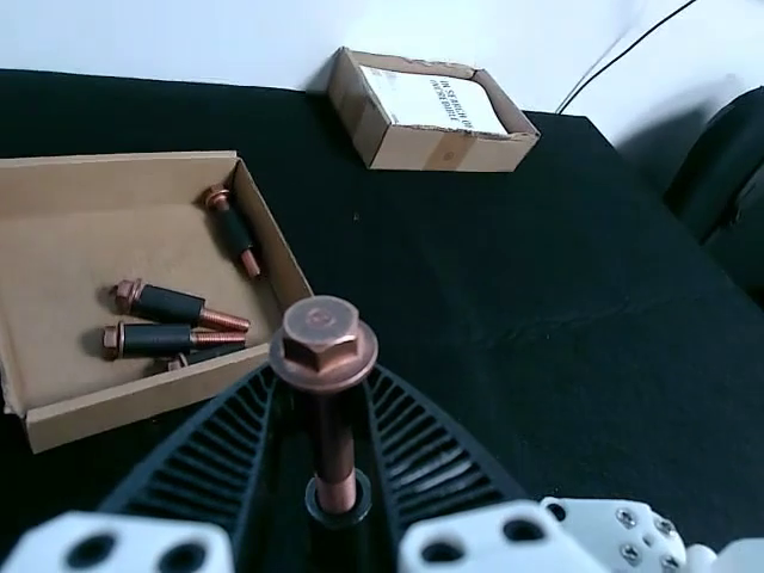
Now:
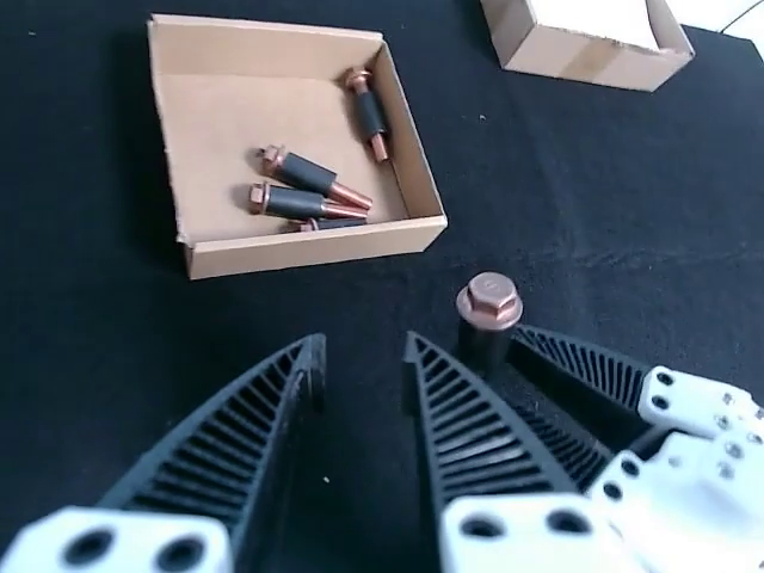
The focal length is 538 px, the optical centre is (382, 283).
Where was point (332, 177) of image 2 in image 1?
[200, 303]
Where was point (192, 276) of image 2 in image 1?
[35, 449]
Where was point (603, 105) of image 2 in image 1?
[469, 190]
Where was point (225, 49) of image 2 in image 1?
[62, 187]
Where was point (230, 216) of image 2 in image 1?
[84, 367]
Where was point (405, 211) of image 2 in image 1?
hidden
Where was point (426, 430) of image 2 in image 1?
on the gripper
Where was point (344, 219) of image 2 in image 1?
[219, 346]
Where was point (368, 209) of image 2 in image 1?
[246, 331]
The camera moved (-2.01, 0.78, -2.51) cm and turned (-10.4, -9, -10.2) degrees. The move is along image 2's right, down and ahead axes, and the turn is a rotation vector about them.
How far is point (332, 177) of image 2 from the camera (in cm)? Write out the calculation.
Same point in image 1: (200, 303)
Lens distortion: small
Without the rotation = (200, 303) rotated by (10.4, 9, 10.2) degrees = (296, 182)
Parallax in x = 296 - 332 = -36 px
Pixels from centre = 296 - 382 = -86 px
Depth = (focal length * move right - pixels from centre * move ahead) / parallax = (538 * (-2.01) - (-86) * (-2.51)) / (-36) = (-1081.38 - 215.86) / (-36) = -1297.24 / (-36) = 36.0 cm
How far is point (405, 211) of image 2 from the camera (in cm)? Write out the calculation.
Same point in image 1: hidden, so can't triangulate
Depth by eye ≈ 37.8 cm
